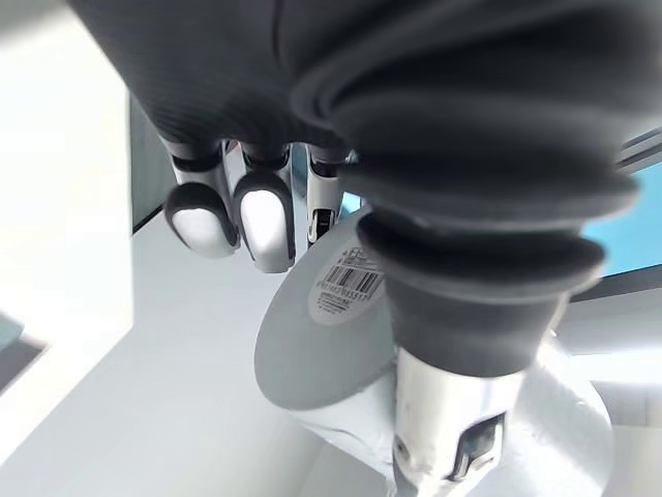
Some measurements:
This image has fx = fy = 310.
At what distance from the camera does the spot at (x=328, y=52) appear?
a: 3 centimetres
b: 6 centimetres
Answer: b
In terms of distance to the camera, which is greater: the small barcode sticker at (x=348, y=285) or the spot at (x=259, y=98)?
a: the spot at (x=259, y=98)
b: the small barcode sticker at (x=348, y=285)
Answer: b
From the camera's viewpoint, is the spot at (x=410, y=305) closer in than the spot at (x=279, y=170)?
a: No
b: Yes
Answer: b
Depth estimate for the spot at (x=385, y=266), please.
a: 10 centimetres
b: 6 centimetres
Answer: b
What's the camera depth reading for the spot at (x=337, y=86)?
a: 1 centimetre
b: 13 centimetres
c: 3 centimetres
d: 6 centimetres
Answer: d
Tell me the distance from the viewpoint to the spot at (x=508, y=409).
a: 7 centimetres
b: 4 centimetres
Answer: a
